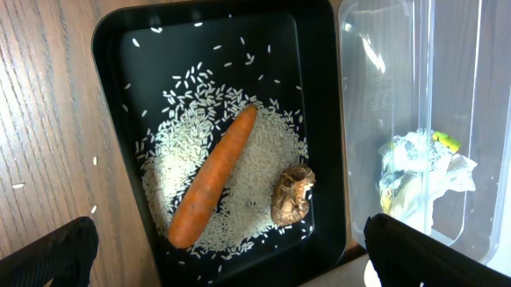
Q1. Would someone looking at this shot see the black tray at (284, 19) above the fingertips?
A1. Yep.

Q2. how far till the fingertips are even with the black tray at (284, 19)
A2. 0.205 m from the fingertips.

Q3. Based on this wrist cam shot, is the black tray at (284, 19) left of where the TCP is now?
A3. nope

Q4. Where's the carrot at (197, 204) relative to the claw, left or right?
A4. Left, I think.

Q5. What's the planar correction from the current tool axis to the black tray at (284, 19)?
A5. Move the gripper 0.047 m right and 0.048 m up.

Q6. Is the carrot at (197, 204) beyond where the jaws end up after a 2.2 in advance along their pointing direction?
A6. yep

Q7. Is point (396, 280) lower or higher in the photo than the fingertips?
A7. Point (396, 280) is lower in the photo.

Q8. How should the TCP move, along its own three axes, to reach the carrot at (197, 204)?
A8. In the gripper's frame, the offset from the fingertips to the carrot at (197, 204) is 0.028 m left, 0.087 m down and 0.113 m forward.

